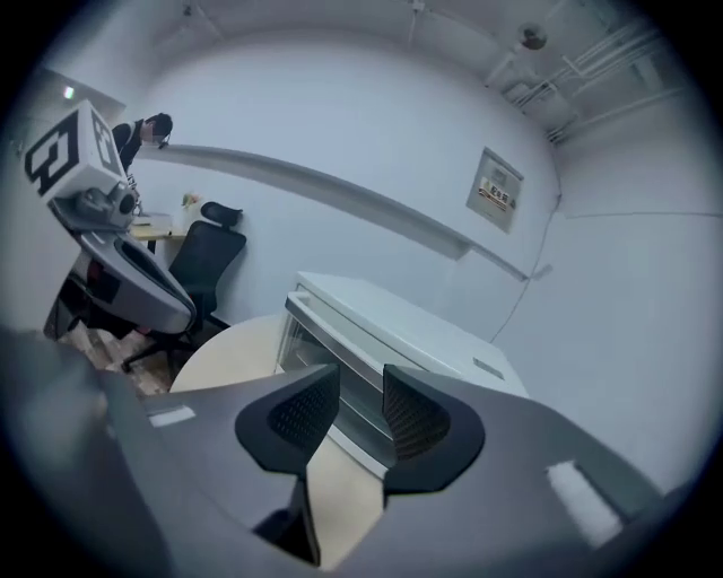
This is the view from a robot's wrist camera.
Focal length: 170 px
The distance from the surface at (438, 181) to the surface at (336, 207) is 712 mm.
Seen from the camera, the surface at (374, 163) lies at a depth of 933 mm.
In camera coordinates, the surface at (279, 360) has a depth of 336 mm.
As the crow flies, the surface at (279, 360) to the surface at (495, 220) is 1490 mm.
